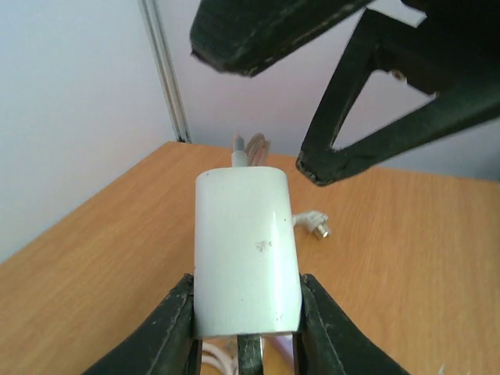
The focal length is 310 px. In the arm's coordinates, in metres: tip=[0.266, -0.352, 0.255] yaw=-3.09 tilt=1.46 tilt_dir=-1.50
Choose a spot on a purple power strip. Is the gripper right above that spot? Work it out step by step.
Purple power strip: pixel (283, 343)
Where the gripper would land: (249, 293)
Gap right in the picture ≈ -0.003 m
Gap up in the picture ≈ 0.106 m, after correcting for the viewing angle (in raw pixels, the point is below the landing spot)
Picture right, in the arm's axes = (cos(yaw), sin(yaw)) = (cos(-3.09), sin(-3.09)) = (-0.999, -0.052)
Picture up, in the arm's axes = (-sin(yaw), cos(yaw)) = (0.052, -0.999)
Move = gap right × picture right + gap up × picture up = -0.003 × (-0.999, -0.052) + 0.106 × (0.052, -0.999) = (0.009, -0.106) m
Goal = tip + move = (0.266, -0.352) + (0.009, -0.106) = (0.275, -0.458) m
Length of the move = √(0.009² + (-0.106)²) = 0.106 m
Lined up (within 0.02 m)? 0.106 ≥ 0.02, so no
